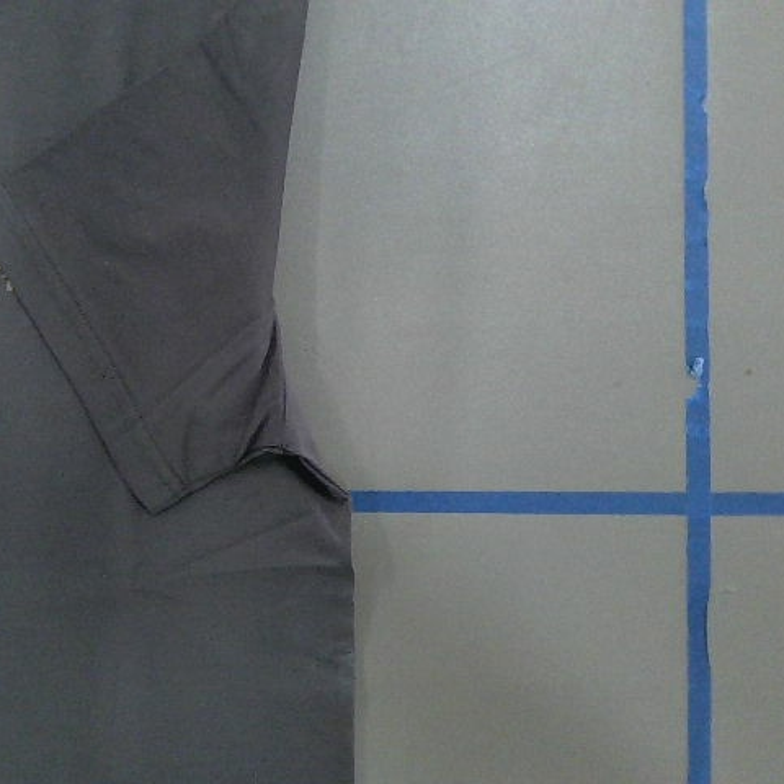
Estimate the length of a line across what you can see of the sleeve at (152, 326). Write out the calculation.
Physical span ~ 19.8 cm
Endpoints: (132, 84), (167, 506)
Span in the image = sqrt((167 - 132)**2 + (506 - 84)**2) = 423 px
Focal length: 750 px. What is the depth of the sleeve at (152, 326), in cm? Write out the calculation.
Distance = focal length * physical span / span in the image = 750 * 19.8 / 423 = 35.1 cm
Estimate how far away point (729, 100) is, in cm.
32.9
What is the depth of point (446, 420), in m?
0.339
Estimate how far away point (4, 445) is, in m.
0.358
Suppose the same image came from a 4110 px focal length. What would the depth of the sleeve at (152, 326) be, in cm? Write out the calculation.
Distance = focal length * physical span / span in the image = 4110 * 19.8 / 423 = 192.4 cm
